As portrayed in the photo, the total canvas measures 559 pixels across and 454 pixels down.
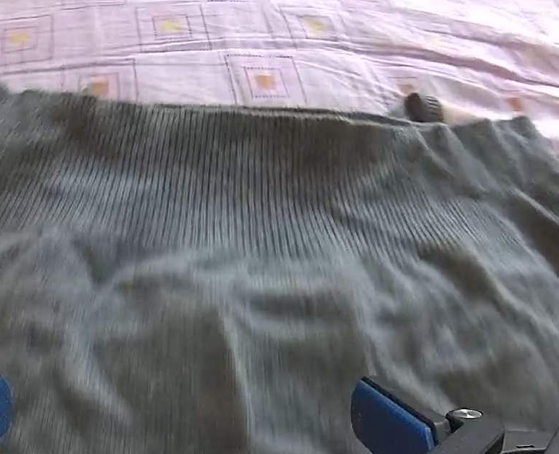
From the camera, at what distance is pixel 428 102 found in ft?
0.92

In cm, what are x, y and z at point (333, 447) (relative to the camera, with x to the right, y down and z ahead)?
(2.2, 7.9, 18.4)

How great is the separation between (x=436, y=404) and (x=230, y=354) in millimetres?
85

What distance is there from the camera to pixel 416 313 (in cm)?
21.9

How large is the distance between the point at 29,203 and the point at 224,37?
14.3 centimetres

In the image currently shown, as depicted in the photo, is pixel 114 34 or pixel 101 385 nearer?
pixel 101 385

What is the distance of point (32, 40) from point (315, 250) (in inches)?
7.33

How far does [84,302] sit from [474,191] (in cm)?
19.0

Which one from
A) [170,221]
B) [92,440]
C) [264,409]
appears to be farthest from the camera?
[170,221]

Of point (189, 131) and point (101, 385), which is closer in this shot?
point (101, 385)

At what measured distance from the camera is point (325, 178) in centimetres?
23.9

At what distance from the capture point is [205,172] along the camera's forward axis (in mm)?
229

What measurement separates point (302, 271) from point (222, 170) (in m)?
0.06

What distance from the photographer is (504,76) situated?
326mm

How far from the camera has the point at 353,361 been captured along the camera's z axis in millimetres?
203

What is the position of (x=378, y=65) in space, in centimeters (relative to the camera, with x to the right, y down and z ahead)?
(5.9, -9.2, 29.8)

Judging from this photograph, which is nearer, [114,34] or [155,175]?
[155,175]

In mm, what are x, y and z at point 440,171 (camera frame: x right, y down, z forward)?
(81, -28, 260)

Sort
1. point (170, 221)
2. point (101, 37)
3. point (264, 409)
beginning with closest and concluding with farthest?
1. point (264, 409)
2. point (170, 221)
3. point (101, 37)

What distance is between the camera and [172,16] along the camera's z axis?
0.28m

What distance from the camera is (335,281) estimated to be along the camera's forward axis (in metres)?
0.22

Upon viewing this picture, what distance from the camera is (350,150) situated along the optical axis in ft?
0.81

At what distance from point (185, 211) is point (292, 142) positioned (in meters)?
0.06
